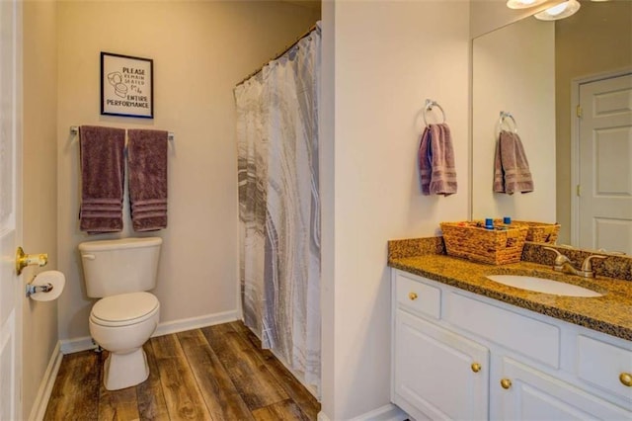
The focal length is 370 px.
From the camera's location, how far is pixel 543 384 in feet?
3.70

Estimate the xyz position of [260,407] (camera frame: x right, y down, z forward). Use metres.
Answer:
(-0.28, 1.00, 1.87)

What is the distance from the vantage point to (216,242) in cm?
299

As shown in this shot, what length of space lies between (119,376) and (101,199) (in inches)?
44.5

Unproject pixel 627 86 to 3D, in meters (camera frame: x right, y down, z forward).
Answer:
(1.18, -0.47, 1.40)

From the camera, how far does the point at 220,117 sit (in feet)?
9.67

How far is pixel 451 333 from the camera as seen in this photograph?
1.44 meters

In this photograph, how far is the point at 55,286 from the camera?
44.9 inches

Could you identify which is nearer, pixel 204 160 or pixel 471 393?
pixel 471 393

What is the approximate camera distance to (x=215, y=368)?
2.26 meters

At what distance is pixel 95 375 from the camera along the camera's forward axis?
2.21 meters

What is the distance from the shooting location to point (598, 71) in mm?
1492

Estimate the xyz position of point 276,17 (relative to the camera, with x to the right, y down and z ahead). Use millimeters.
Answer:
(-341, -1646, 3146)

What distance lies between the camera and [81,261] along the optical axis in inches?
98.1

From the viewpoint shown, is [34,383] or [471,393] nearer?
[471,393]

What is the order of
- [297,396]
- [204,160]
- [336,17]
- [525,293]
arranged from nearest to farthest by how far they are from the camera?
1. [525,293]
2. [336,17]
3. [297,396]
4. [204,160]

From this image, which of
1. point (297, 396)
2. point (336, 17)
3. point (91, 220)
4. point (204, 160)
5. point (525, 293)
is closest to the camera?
point (525, 293)

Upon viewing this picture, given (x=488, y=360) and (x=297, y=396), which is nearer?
(x=488, y=360)

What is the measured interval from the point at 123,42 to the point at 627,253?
3115 mm

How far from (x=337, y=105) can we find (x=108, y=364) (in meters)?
2.01

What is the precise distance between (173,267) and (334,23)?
2116mm

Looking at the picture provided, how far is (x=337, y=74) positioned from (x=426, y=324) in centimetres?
112

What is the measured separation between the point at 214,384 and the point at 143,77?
6.99 ft
